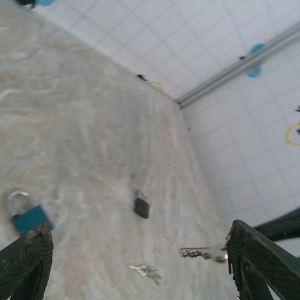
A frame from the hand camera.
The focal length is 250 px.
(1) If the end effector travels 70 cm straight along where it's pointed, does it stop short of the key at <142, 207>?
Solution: no
